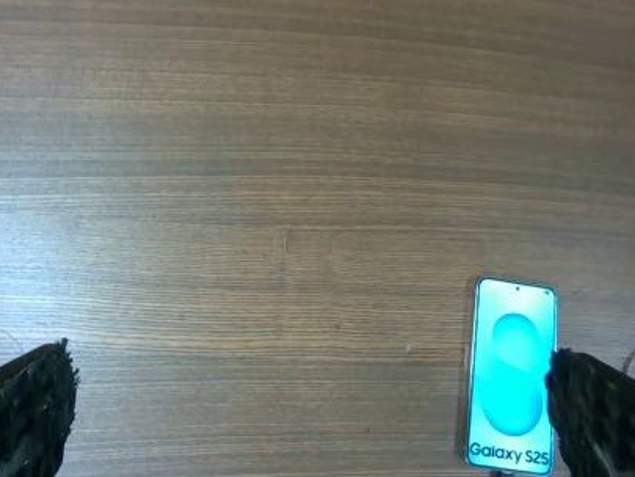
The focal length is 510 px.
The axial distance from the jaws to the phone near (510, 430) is 20.8 centimeters.
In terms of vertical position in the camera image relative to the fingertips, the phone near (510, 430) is further down.
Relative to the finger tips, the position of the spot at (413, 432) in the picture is lower.
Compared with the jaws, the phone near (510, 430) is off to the right.
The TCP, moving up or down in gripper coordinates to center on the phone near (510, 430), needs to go 27.2 centimeters down.
